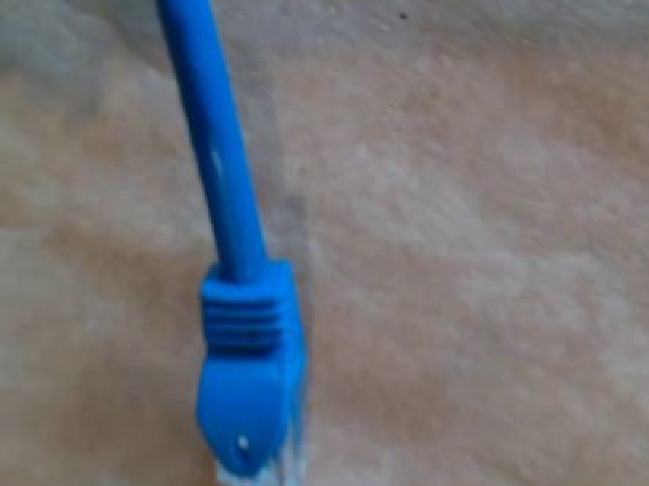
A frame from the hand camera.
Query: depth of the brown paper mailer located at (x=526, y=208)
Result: 13.5 cm
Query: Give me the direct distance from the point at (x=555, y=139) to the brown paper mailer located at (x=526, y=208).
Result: 1.1 cm
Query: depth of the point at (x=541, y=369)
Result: 14.3 cm
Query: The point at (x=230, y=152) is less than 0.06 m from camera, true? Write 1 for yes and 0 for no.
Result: 0
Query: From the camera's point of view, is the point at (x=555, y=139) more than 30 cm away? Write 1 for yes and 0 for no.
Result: 0
